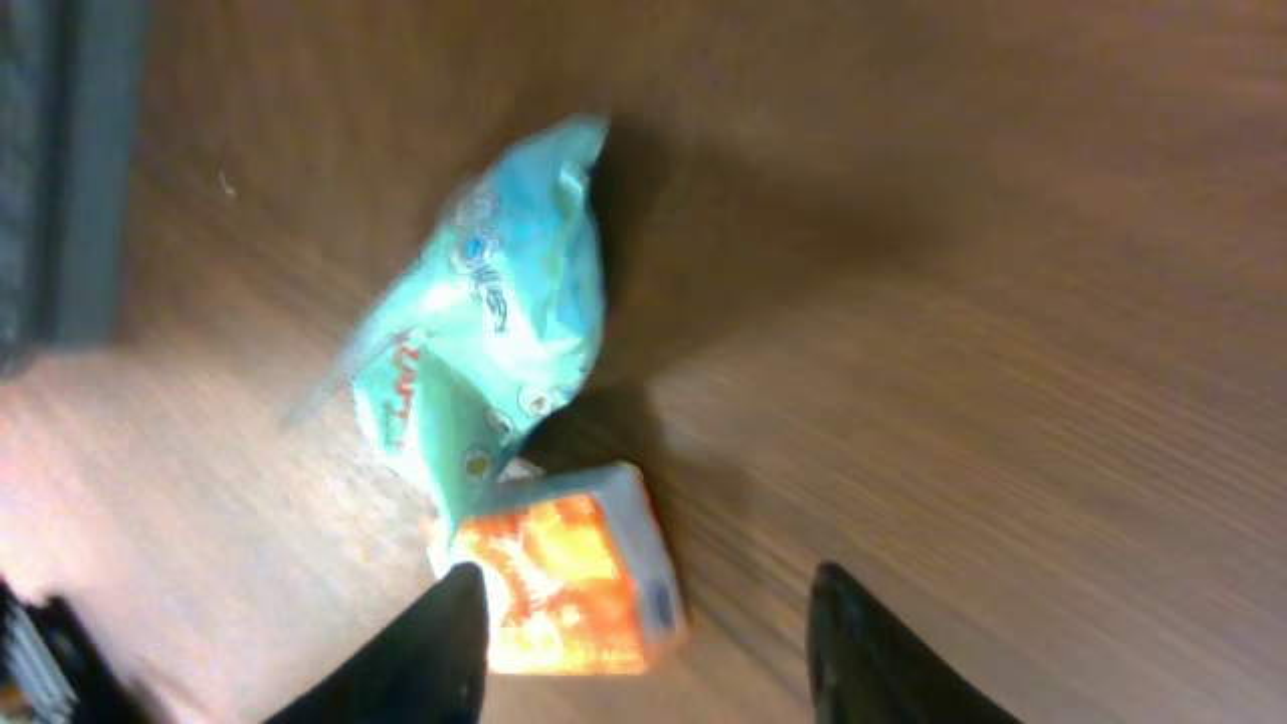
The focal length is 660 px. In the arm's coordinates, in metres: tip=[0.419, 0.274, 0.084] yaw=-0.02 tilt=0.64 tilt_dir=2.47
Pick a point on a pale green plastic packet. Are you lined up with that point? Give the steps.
Pale green plastic packet: at (471, 350)
Where the gripper would land if lowered straight down: (805, 481)
Offset right in the picture ≈ -0.083 m
Offset up in the picture ≈ 0.032 m
Picture right, in the arm's axes = (cos(yaw), sin(yaw)) = (cos(-0.02), sin(-0.02)) = (1.000, -0.020)
Picture up, in the arm's axes = (-sin(yaw), cos(yaw)) = (0.020, 1.000)
Move = offset right * picture right + offset up * picture up = -0.083 * (1.000, -0.020) + 0.032 * (0.020, 1.000) = (-0.082, 0.034) m
Target = tip + move = (0.419, 0.274) + (-0.082, 0.034) = (0.337, 0.308) m
Length of the move = sqrt((-0.082)^2 + 0.034^2) = 0.089 m
Lined up (within 0.02 m)? 0.089 >= 0.02, so no
